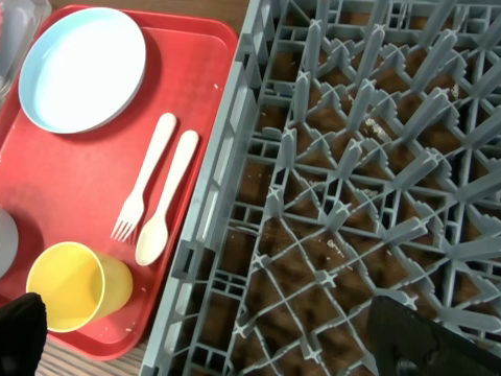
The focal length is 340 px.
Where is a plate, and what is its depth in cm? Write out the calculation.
Location: (82, 68)
Endpoints: (33, 121), (133, 21)
Span in the image = √((133 − 33)² + (121 − 21)²) = 141 px
Physical span ≈ 18.3 cm
Distance = focal length × physical span / span in the image = 340 × 18.3 / 141 = 44.1 cm
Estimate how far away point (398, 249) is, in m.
0.30
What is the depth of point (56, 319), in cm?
30.1
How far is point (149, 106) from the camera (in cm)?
41.8
